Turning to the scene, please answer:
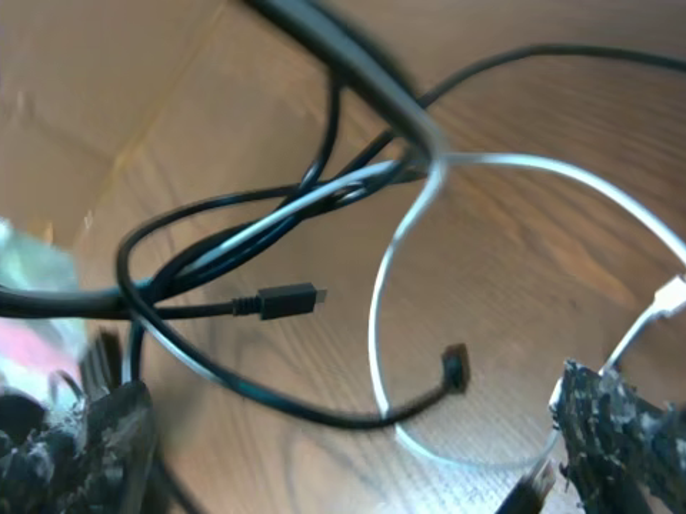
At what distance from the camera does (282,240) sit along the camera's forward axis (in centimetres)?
46.8

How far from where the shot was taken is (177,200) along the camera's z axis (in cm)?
66.1

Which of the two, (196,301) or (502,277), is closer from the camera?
(502,277)

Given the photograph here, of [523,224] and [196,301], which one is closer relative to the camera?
[523,224]

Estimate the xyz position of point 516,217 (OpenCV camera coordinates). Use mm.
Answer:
(116, -26, 310)

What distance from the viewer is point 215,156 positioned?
634mm

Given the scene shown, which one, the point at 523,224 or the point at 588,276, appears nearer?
the point at 588,276

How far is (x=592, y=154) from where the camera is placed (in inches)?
11.44

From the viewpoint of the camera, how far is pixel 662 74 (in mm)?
280

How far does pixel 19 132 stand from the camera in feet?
2.580

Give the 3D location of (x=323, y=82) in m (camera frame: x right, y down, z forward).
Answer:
(-0.022, -0.199, 0.526)

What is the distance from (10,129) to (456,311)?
2.721 feet

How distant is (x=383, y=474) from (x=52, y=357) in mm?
984

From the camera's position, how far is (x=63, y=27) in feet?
2.430

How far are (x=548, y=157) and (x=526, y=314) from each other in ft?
0.357

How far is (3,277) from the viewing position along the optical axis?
892mm

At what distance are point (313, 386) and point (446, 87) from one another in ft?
0.898
